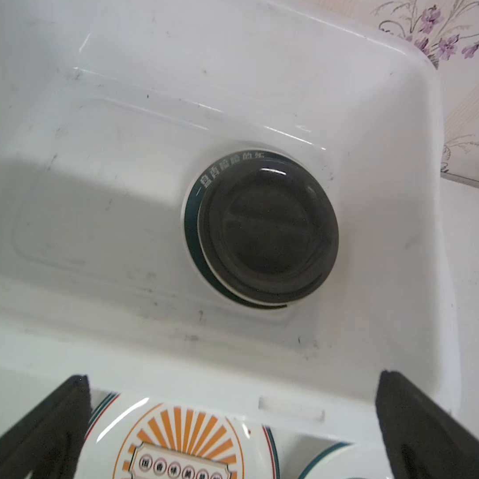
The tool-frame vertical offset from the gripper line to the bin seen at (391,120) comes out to thirty-eight millimetres up.
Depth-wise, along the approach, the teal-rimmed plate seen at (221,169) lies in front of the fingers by two hundred seventy-seven millimetres.
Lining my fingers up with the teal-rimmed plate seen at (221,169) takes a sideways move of thirteen millimetres left.
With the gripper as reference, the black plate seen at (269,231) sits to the right.
